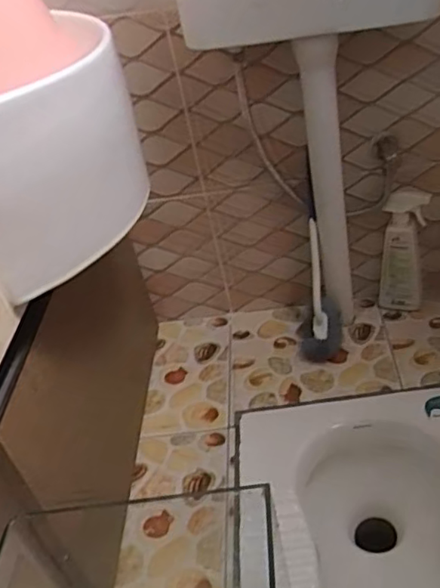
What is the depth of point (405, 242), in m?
1.10
